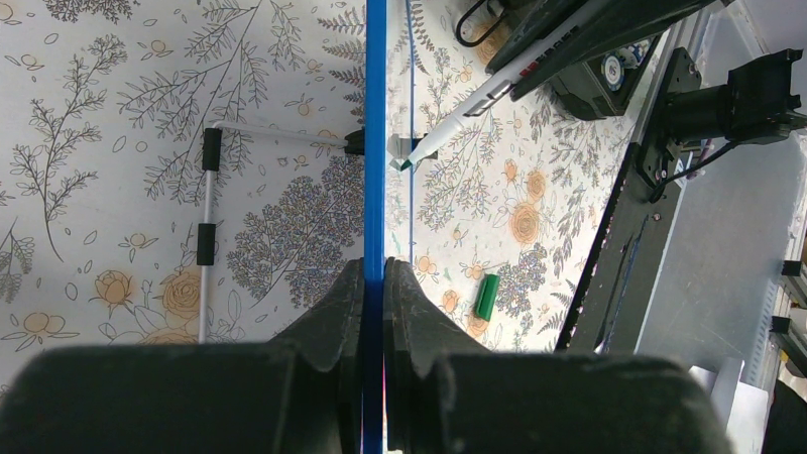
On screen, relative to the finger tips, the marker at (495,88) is higher.
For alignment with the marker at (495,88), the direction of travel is right.
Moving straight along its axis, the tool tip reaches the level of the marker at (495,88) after 0.083 m.
